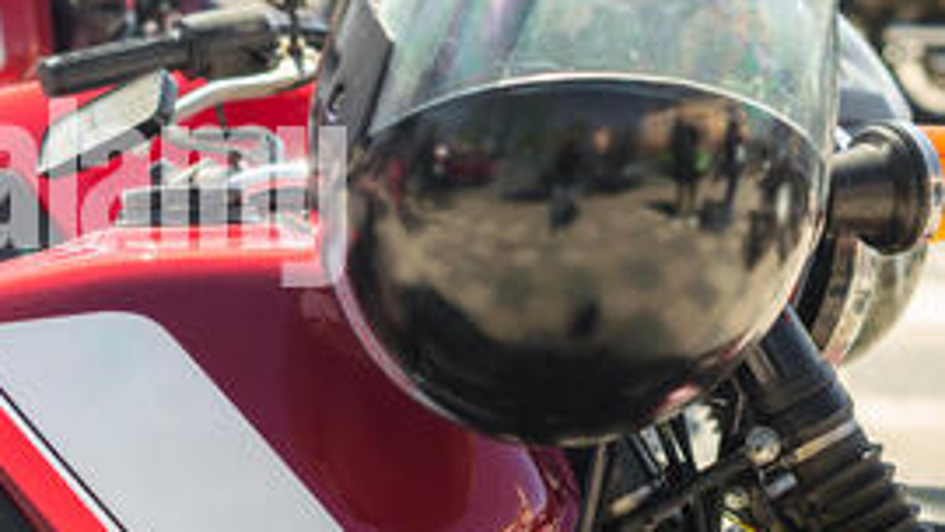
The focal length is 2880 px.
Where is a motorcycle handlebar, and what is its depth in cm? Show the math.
Pixel: (169, 54)
Endpoints: (40, 78), (278, 33)
Span in the image = √((278 - 40)² + (78 - 33)²) = 242 px
True span ≈ 17.4 cm
Distance = focal length · true span / span in the image = 2880 · 17.4 / 242 = 207.1 cm
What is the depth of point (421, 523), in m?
1.711
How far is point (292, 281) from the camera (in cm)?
172.4
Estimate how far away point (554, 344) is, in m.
1.573
